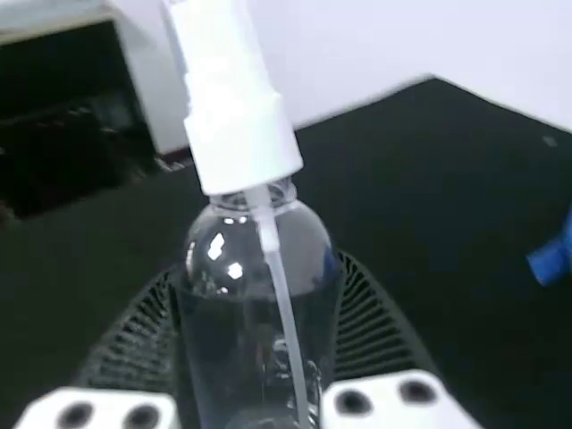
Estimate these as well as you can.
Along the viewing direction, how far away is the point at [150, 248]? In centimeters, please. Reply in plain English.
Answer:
The point at [150, 248] has a depth from the camera of 35.3 centimeters.
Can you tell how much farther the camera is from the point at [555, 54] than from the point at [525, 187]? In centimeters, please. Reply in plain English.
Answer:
The point at [555, 54] is more remote from the camera than the point at [525, 187] by 7.1 centimeters.
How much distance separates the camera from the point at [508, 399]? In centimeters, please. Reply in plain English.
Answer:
The estimated depth of the point at [508, 399] from the camera is 22.2 centimeters.
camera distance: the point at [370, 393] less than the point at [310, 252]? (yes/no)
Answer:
Yes.
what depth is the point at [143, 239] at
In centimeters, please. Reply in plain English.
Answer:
The camera depth at the point at [143, 239] is 36.3 centimeters.
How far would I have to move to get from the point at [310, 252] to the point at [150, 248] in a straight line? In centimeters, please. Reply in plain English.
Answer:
The vector from the point at [310, 252] to the point at [150, 248] has a length of 27.7 centimeters.
